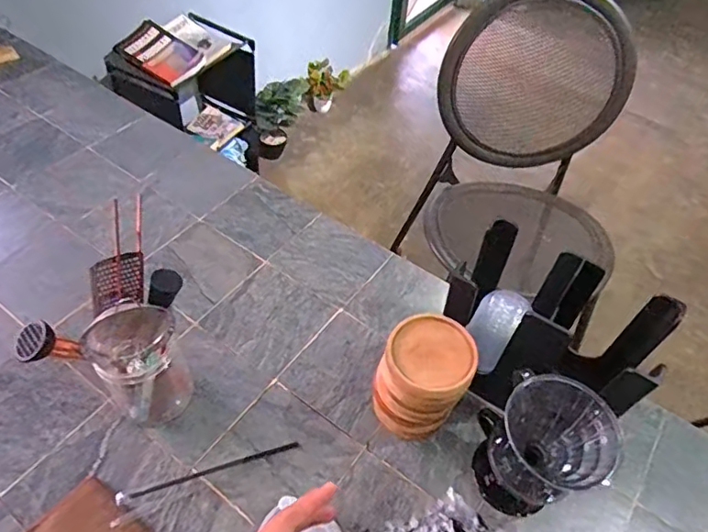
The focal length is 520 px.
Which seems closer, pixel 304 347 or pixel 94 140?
pixel 304 347

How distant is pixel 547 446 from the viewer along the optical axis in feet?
1.852

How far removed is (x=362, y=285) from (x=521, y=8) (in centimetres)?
73.3

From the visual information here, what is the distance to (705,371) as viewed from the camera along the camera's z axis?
206.0 cm

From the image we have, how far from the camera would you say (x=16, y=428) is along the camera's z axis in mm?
653

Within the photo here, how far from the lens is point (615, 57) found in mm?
1151

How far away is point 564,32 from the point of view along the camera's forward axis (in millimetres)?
1138

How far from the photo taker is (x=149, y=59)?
5.770ft

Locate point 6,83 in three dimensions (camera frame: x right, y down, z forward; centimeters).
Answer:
(-73.5, -38.6, 110.8)

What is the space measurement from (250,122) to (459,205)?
45.34 inches

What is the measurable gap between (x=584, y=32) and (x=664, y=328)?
31.65 inches

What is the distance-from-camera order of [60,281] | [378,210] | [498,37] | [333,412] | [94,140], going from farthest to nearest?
[378,210]
[498,37]
[94,140]
[60,281]
[333,412]

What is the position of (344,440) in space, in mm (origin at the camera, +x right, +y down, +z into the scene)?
(-12, 220, 660)

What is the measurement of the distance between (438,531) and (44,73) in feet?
3.991

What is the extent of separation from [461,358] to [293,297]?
0.322 metres

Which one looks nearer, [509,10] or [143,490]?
[143,490]

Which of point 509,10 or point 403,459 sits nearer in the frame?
point 403,459

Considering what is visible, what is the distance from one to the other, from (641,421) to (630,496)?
0.110 m

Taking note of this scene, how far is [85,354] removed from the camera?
52.0 centimetres

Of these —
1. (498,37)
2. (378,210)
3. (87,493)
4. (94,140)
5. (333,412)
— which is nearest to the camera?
(87,493)

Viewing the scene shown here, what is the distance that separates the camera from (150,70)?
176.0cm

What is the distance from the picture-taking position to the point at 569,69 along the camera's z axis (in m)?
1.179

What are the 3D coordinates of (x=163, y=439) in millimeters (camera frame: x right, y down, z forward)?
(-235, 214, 645)
